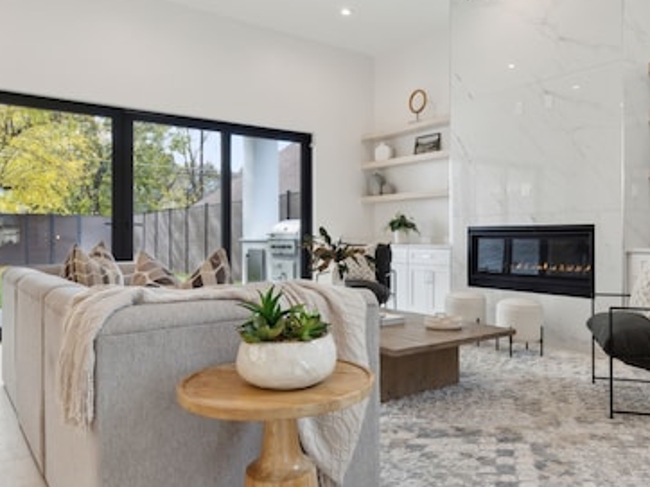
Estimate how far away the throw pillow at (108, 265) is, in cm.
262.5
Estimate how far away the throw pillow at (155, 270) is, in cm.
243.9
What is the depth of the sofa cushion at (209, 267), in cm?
218.4
